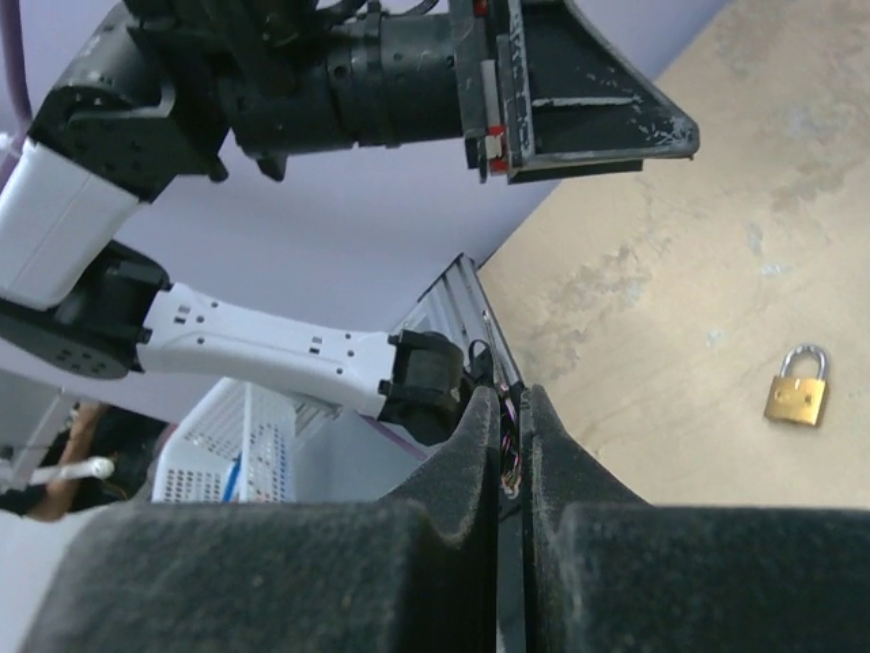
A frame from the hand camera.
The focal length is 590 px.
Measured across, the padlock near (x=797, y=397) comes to 0.034m.
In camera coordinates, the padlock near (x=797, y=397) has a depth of 0.403m.
